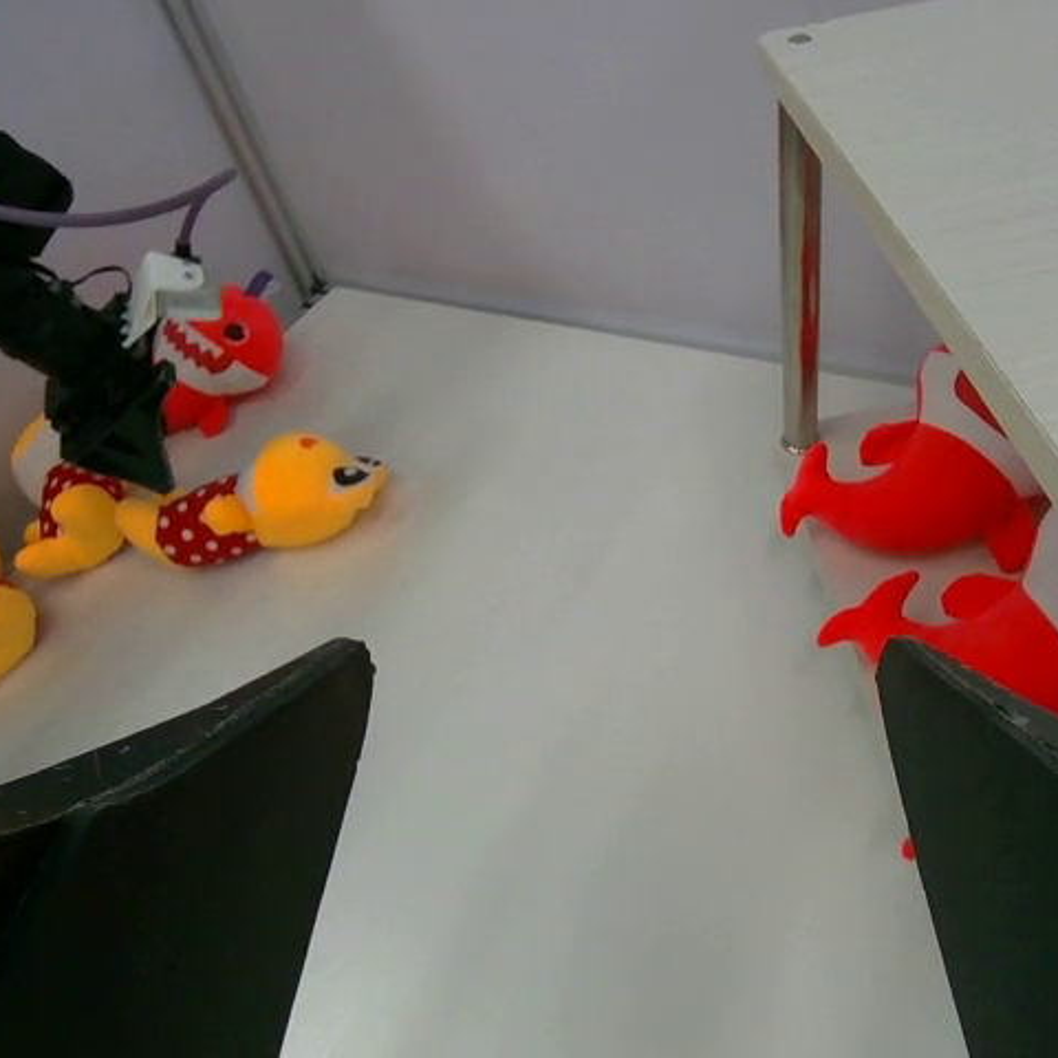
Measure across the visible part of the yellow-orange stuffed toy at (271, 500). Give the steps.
Real span ≈ 19.7 cm
Endpoints: (146, 553), (374, 458)
Apparent span = √((374 − 146)² + (553 − 458)²) = 247 px
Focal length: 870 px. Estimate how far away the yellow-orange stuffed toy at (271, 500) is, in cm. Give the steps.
Depth = focal length × real span / apparent span = 870 × 19.7 / 247 = 69.4 cm
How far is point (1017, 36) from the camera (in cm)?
41.2
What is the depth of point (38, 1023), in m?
0.069
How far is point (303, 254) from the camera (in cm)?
105.1
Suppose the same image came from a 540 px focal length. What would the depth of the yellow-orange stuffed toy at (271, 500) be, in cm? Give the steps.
Depth = focal length × real span / apparent span = 540 × 19.7 / 247 = 43.1 cm
